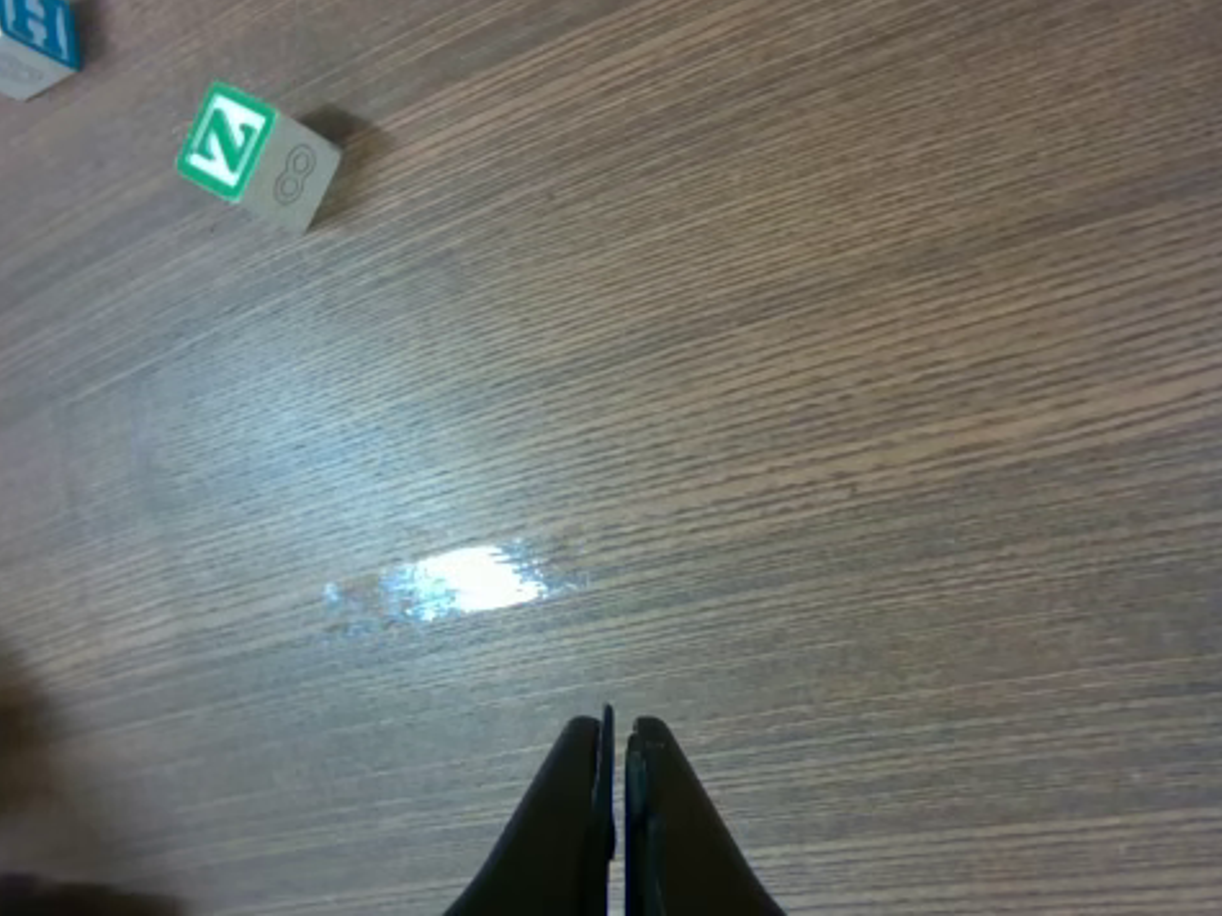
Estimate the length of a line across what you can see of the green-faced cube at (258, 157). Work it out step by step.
Actual size ≈ 2.9 cm
Endpoints: (236, 202), (280, 114)
Size in pixels = √((280 − 236)² + (202 − 114)²) = 98 px
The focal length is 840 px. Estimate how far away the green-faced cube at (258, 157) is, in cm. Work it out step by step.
Distance from the camera = focal length × actual size / size in pixels = 840 × 2.9 / 98 = 24.9 cm
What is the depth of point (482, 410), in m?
0.248
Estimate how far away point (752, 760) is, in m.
0.216
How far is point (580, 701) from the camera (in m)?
0.232
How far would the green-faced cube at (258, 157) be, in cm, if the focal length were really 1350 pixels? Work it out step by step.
Distance from the camera = focal length × actual size / size in pixels = 1350 × 2.9 / 98 = 39.9 cm
